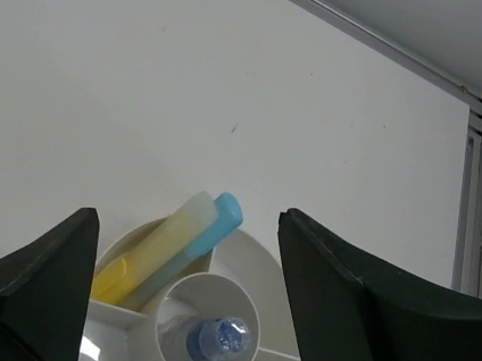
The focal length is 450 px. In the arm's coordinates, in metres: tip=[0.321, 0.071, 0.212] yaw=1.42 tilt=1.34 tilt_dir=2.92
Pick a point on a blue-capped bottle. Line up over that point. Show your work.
Blue-capped bottle: pixel (215, 337)
Where the gripper would land: (122, 297)
Error right in the image ≈ 0.037 m
Error up in the image ≈ -0.030 m
Image right, in the arm's axes = (cos(yaw), sin(yaw)) = (cos(1.42), sin(1.42)) = (0.150, 0.989)
Image up, in the arm's axes = (-sin(yaw), cos(yaw)) = (-0.989, 0.150)
Move = error right × image right + error up × image up = 0.037 × (0.150, 0.989) + (-0.030) × (-0.989, 0.150) = (0.035, 0.032) m
Target = tip + move = (0.321, 0.071) + (0.035, 0.032) = (0.356, 0.103) m
Length of the move = √(0.035² + 0.032²) = 0.047 m
Already lined up (within 0.02 m)? 0.047 ≥ 0.02, so no
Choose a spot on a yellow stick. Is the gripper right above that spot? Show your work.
Yellow stick: pixel (148, 263)
Where the gripper would land: (122, 297)
Error right in the image ≈ 0.014 m
Error up in the image ≈ 0.019 m
Image right, in the arm's axes = (cos(yaw), sin(yaw)) = (cos(1.42), sin(1.42)) = (0.150, 0.989)
Image up, in the arm's axes = (-sin(yaw), cos(yaw)) = (-0.989, 0.150)
Move = error right × image right + error up × image up = 0.014 × (0.150, 0.989) + 0.019 × (-0.989, 0.150) = (-0.017, 0.017) m
Target = tip + move = (0.321, 0.071) + (-0.017, 0.017) = (0.304, 0.088) m
Length of the move = √((-0.017)² + 0.017²) = 0.024 m
Lined up (within 0.02 m)? 0.024 ≥ 0.02, so no
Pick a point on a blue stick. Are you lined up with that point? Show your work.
Blue stick: pixel (223, 217)
Where the gripper would land: (122, 297)
Error right in the image ≈ 0.053 m
Error up in the image ≈ 0.042 m
Image right, in the arm's axes = (cos(yaw), sin(yaw)) = (cos(1.42), sin(1.42)) = (0.150, 0.989)
Image up, in the arm's axes = (-sin(yaw), cos(yaw)) = (-0.989, 0.150)
Move = error right × image right + error up × image up = 0.053 × (0.150, 0.989) + 0.042 × (-0.989, 0.150) = (-0.034, 0.059) m
Target = tip + move = (0.321, 0.071) + (-0.034, 0.059) = (0.287, 0.130) m
Length of the move = √((-0.034)² + 0.059²) = 0.068 m
Lined up (within 0.02 m)? 0.068 ≥ 0.02, so no
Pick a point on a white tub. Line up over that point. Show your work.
White tub: pixel (265, 258)
Where the gripper would land: (122, 297)
Error right in the image ≈ 0.095 m
Error up in the image ≈ 0.028 m
Image right, in the arm's axes = (cos(yaw), sin(yaw)) = (cos(1.42), sin(1.42)) = (0.150, 0.989)
Image up, in the arm's axes = (-sin(yaw), cos(yaw)) = (-0.989, 0.150)
Move = error right × image right + error up × image up = 0.095 × (0.150, 0.989) + 0.028 × (-0.989, 0.150) = (-0.013, 0.098) m
Target = tip + move = (0.321, 0.071) + (-0.013, 0.098) = (0.308, 0.169) m
Length of the move = √((-0.013)² + 0.098²) = 0.099 m
Already lined up (within 0.02 m)? 0.099 ≥ 0.02, so no
